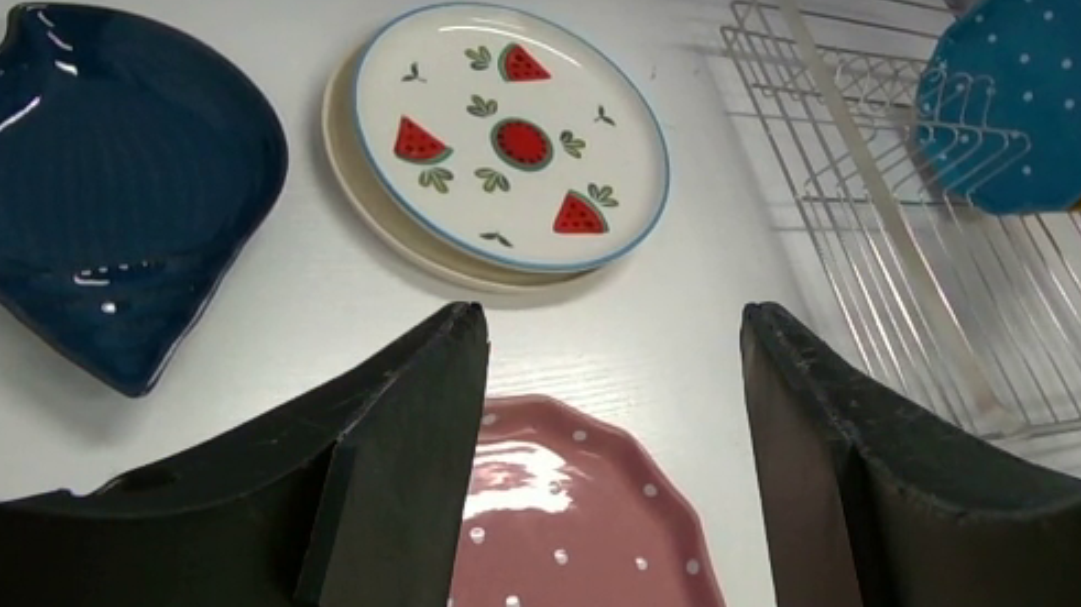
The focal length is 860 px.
<question>To pick up the fruit-marked plate at x=507, y=133, how wide is it across? Give it in mm.</question>
<answer>Looks like 201 mm.</answer>
<question>Tell me the distance between the rack at x=989, y=278 and the pink dotted plate at x=582, y=605. Give it in mm.</question>
<answer>~467 mm</answer>
<question>How long would a straight line from the fruit-marked plate at x=507, y=133 to the dark blue plate at x=100, y=181 be? Give it in mm.</question>
<answer>That's roughly 222 mm.</answer>
